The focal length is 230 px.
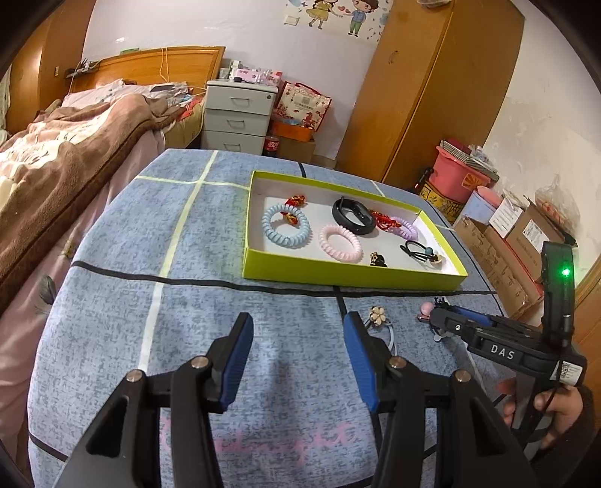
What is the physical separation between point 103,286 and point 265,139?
1.45 m

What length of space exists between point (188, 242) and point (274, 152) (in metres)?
1.42

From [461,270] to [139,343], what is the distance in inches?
14.12

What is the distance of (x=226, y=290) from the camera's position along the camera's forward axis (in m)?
0.18

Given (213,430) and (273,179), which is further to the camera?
(273,179)

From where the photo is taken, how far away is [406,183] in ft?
3.61

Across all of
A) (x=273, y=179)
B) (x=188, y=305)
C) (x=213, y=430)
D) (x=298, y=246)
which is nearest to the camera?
(x=213, y=430)

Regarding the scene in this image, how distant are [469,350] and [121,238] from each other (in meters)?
0.32

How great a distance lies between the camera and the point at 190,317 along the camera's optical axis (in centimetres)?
15.3

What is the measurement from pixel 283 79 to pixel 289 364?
5.913 ft

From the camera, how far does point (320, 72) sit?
1.28 metres

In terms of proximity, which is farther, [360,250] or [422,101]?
[422,101]

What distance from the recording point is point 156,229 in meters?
0.20

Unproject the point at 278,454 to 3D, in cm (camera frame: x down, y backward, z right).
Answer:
(11.9, -10.2, -1.1)

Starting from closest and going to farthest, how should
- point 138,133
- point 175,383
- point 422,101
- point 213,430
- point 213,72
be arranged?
1. point 175,383
2. point 213,430
3. point 138,133
4. point 422,101
5. point 213,72

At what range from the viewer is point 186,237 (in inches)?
8.14

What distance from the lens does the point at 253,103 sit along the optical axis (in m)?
1.04

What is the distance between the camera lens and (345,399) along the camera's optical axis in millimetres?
139

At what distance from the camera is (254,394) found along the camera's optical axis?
12.9 cm

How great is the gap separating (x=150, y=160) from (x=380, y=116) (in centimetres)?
119.9

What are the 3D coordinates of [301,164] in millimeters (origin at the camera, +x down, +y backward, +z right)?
(-175, -405, 8)

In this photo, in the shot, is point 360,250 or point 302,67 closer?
point 360,250

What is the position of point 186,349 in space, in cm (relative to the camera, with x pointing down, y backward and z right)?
(6.2, -13.6, -7.6)
